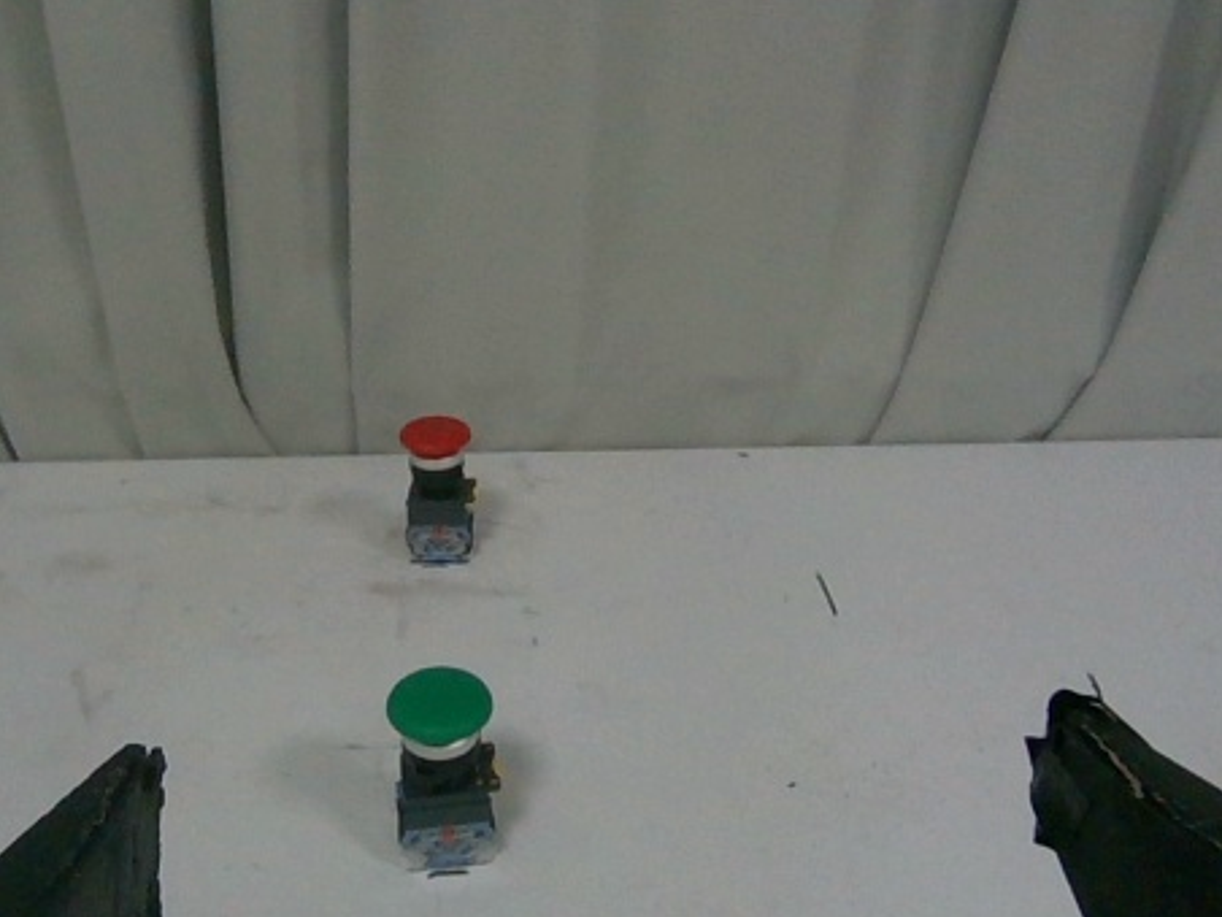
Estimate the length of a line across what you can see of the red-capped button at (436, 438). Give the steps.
Actual size: about 3.6 cm
Edge pixels: (401, 438), (469, 438)
Apparent size = 469 - 401 = 68 px
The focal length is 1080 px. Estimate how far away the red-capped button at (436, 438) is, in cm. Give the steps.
Depth = focal length * actual size / apparent size = 1080 * 3.6 / 68 = 57.2 cm
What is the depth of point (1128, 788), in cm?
8.9
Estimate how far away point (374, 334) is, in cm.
64.7
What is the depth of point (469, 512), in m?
0.587
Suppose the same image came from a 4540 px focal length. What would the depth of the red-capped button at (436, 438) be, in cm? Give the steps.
Depth = focal length * actual size / apparent size = 4540 * 3.6 / 68 = 240.4 cm
